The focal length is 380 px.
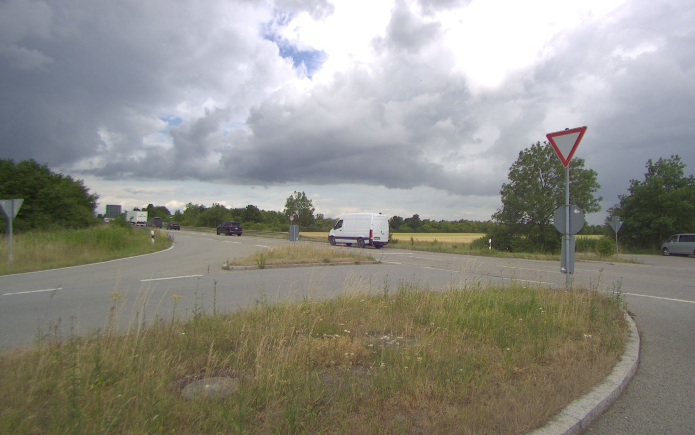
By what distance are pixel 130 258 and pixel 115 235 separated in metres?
7.17

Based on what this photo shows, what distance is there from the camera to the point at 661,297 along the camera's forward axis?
325 inches

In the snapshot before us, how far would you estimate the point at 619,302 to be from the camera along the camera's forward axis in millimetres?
6604

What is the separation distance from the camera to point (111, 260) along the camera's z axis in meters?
14.0

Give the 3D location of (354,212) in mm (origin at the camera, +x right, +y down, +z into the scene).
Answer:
(518, -377, 30136)

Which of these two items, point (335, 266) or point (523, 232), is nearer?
point (335, 266)

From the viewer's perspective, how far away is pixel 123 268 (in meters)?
11.5

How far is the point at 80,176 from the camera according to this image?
36.6 m

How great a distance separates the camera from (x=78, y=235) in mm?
19482

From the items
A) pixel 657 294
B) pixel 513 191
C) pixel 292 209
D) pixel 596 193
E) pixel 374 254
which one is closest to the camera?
pixel 657 294

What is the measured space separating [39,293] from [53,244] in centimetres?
1115

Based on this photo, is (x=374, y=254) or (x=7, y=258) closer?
(x=7, y=258)

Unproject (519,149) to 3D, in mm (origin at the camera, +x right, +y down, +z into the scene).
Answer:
(14259, -5373, 31588)

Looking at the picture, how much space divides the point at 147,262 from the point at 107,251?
15.4 ft

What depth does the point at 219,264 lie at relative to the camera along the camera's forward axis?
12.1 m

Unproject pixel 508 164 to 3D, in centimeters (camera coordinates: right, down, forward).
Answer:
(1348, -427, 3207)

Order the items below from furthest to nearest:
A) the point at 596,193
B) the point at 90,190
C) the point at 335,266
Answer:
the point at 90,190 → the point at 596,193 → the point at 335,266

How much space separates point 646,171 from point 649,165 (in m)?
1.16

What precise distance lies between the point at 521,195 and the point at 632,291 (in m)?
25.6

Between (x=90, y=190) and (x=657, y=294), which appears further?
(x=90, y=190)

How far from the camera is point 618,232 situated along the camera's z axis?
39.4m

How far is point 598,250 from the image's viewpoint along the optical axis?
26332mm

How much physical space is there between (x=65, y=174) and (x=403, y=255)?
43039mm
